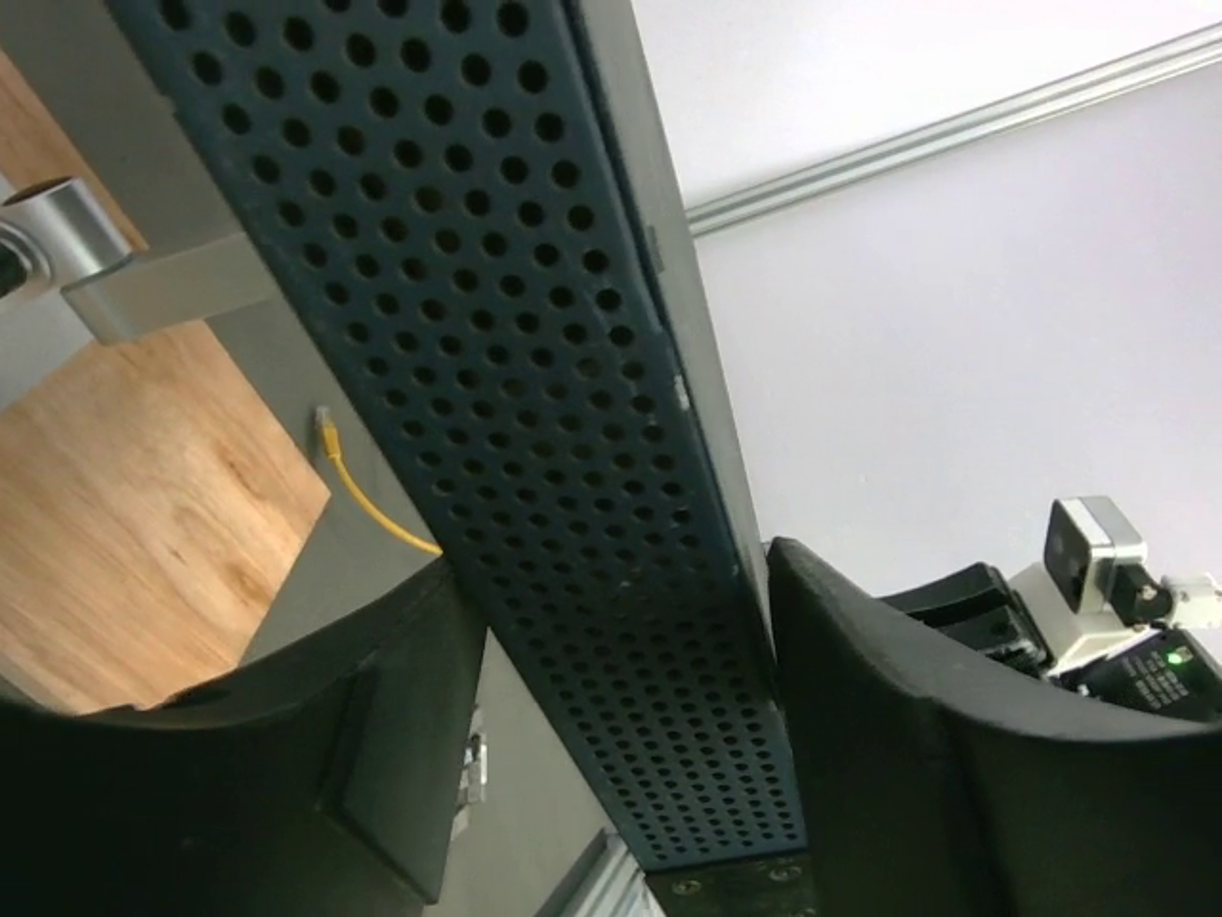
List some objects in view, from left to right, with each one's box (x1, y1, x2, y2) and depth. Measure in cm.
- wooden board: [0, 55, 327, 713], 37.9 cm
- metal bracket: [0, 180, 279, 344], 29.7 cm

